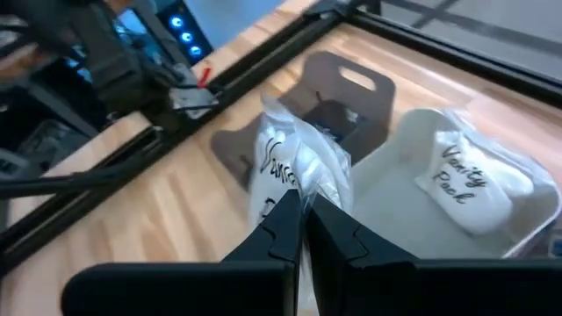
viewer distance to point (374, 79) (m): 0.33
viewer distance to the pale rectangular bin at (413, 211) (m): 0.30
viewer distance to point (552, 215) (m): 0.19
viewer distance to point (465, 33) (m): 1.62
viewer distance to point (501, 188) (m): 0.22
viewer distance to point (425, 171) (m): 0.32
